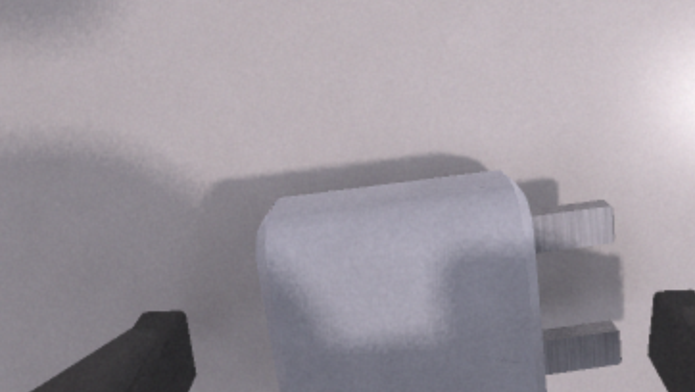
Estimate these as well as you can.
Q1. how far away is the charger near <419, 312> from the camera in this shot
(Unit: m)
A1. 0.098 m.

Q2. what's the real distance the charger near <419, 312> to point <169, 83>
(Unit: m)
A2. 0.056 m.

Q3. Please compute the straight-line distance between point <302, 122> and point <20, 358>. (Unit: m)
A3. 0.066 m.

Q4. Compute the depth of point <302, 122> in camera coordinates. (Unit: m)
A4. 0.115 m.

